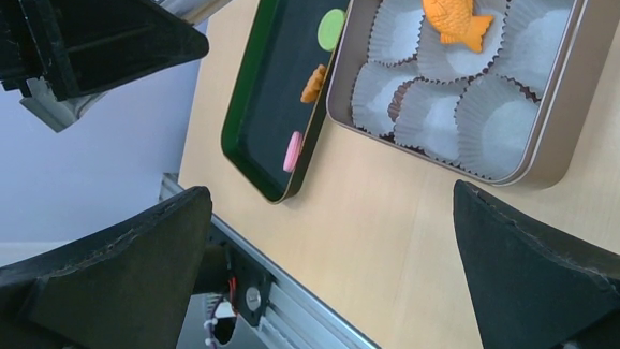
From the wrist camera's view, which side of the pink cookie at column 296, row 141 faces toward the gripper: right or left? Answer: Right.
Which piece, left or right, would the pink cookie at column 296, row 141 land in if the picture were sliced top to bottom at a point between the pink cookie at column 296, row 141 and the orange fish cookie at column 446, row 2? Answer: Left.
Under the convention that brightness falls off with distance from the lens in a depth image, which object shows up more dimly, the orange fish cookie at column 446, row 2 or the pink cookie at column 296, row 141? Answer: The pink cookie.
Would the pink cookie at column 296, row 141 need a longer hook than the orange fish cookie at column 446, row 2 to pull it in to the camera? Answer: Yes.
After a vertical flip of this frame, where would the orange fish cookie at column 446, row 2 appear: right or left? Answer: Right.
